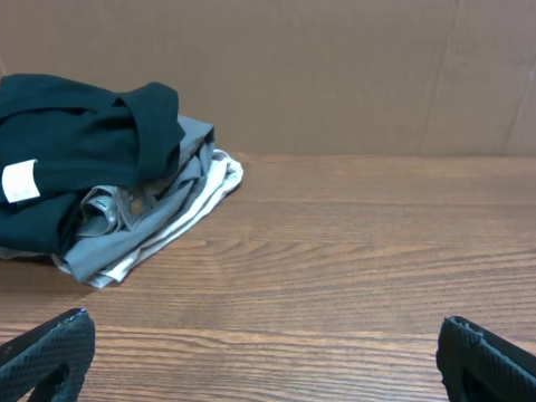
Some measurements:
Q: From the fingertips, how far forward (along the gripper axis) is the small white label at [17, 178]? Tell me briefly.
A: 21.1 cm.
Q: The small white label at [17, 178], left or right of the fingertips, and how much? Tell me briefly.
A: Close to 21.2 cm left.
